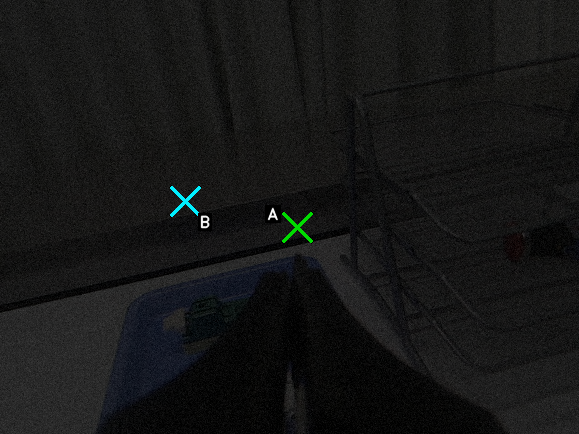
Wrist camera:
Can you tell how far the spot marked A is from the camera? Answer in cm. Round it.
75
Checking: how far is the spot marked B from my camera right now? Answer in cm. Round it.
76
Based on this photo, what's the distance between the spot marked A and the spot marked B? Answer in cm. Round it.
20
